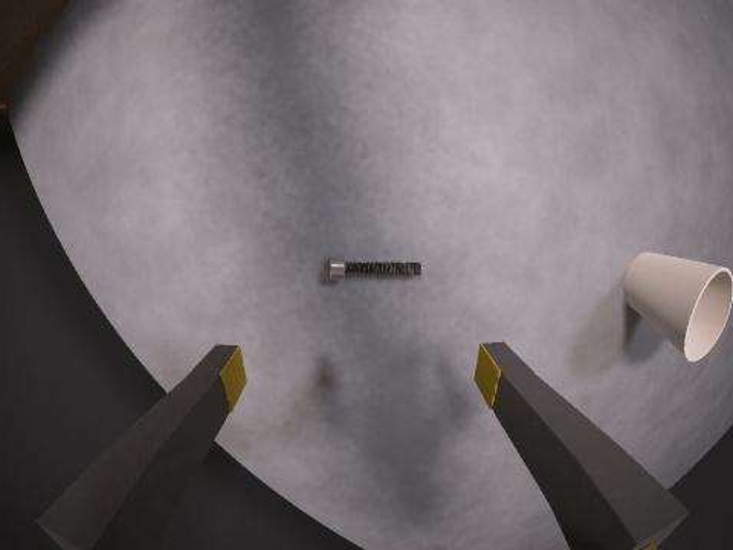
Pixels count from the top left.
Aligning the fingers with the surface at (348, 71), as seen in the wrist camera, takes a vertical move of fifteen centimetres up.
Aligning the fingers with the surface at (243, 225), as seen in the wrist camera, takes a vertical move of four centimetres up.
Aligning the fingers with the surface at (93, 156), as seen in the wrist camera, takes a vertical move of eleven centimetres up.
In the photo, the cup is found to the right of the gripper.
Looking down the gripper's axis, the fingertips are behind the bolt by twelve centimetres.
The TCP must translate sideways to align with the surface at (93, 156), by twenty-three centimetres left.
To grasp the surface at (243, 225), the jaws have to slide left.
